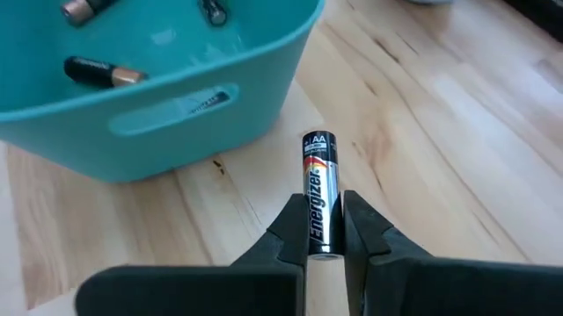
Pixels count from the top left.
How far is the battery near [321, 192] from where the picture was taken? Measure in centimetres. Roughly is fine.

10 centimetres

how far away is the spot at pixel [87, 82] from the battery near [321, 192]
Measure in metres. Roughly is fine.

0.17 metres

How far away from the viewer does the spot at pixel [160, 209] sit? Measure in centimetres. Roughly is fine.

15 centimetres

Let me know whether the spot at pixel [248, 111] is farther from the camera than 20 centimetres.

no

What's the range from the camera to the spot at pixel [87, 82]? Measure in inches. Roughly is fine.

7 inches

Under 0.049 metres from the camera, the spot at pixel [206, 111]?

no

